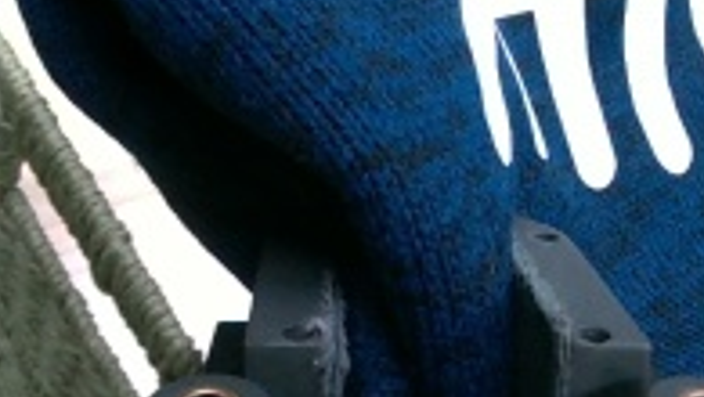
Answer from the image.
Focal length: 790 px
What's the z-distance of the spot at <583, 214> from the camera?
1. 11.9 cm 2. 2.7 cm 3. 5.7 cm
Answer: 1.
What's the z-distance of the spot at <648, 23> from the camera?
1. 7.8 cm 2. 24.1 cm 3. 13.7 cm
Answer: 3.
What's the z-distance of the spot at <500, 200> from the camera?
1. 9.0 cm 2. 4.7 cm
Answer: 1.
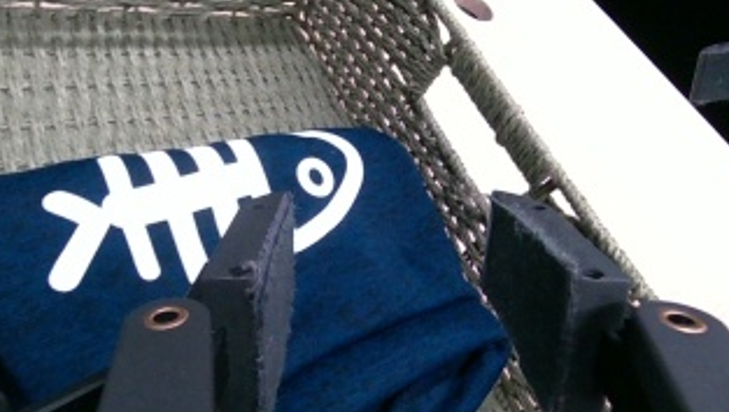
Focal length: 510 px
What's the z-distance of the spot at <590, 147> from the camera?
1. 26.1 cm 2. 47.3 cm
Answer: 2.
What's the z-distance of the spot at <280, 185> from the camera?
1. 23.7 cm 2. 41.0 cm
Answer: 1.
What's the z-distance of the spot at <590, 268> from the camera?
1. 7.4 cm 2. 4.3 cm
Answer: 1.
